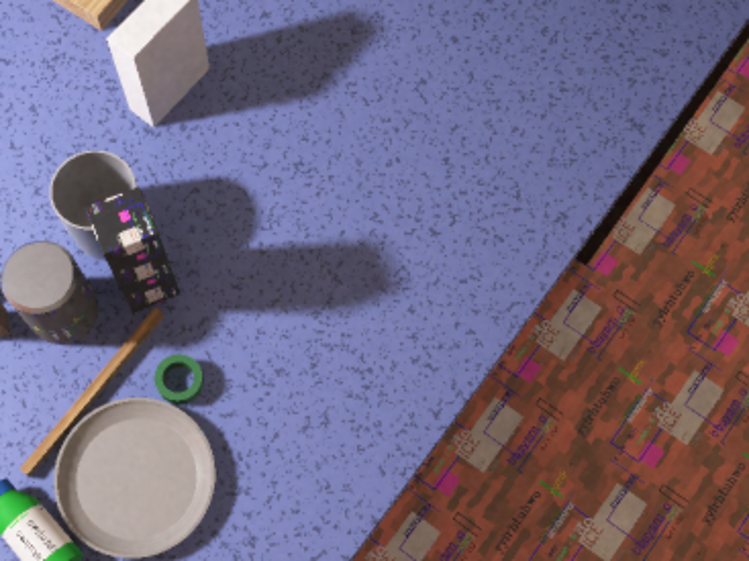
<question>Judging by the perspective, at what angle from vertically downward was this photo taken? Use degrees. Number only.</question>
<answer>20</answer>
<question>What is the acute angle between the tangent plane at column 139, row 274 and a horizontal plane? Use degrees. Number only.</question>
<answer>90</answer>
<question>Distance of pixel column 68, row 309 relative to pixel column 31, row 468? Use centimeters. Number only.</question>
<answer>16.5</answer>
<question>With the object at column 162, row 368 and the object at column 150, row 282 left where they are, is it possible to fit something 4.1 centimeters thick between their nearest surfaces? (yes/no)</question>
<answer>Yes</answer>
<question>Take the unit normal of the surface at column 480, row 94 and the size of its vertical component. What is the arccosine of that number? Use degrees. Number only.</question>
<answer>0</answer>
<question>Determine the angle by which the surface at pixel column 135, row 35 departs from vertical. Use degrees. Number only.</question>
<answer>89</answer>
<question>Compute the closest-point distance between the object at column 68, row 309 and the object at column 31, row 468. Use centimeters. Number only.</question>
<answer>4.0</answer>
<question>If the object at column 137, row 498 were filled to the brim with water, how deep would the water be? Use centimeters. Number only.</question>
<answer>1.3</answer>
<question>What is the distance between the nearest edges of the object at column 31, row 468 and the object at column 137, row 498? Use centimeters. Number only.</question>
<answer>0.8</answer>
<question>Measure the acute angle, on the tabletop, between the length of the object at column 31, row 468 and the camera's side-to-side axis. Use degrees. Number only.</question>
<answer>54</answer>
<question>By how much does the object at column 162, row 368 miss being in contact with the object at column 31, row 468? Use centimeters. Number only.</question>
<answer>3.4</answer>
